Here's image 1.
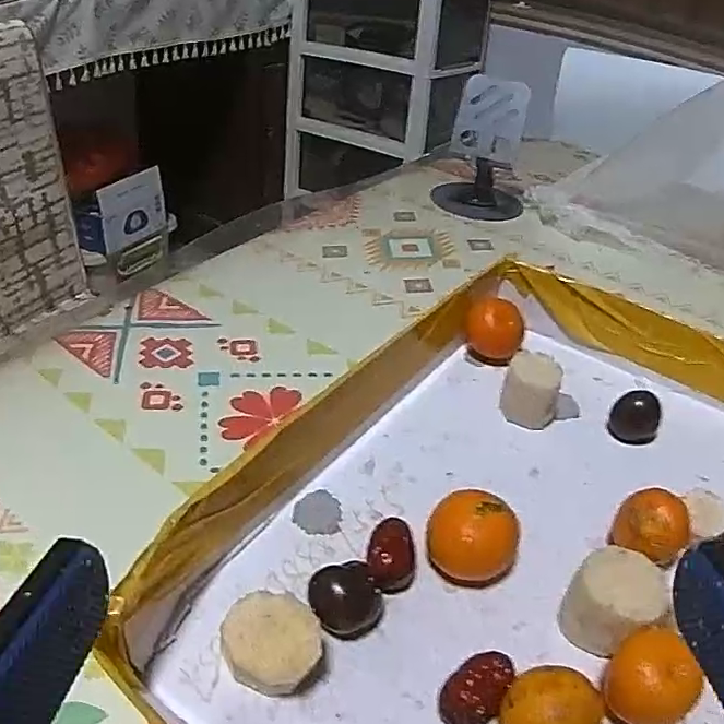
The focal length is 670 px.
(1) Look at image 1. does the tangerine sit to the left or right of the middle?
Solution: Right.
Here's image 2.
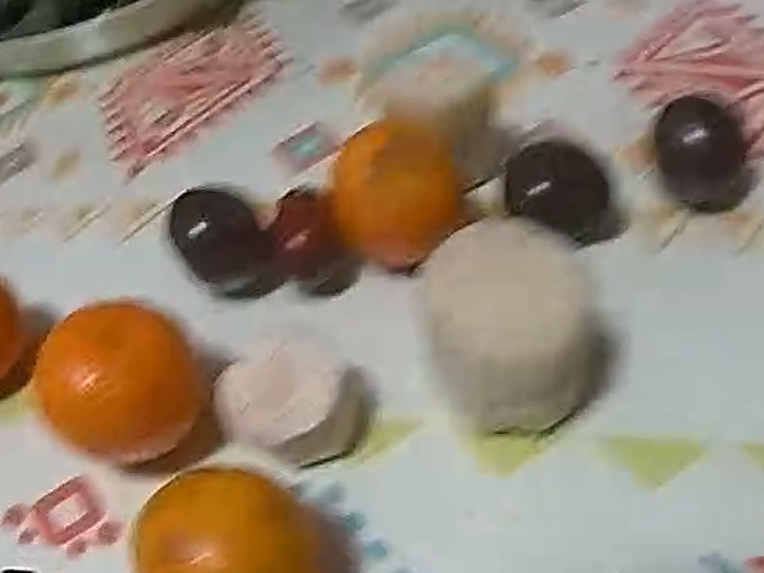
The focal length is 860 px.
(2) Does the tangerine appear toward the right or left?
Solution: Left.
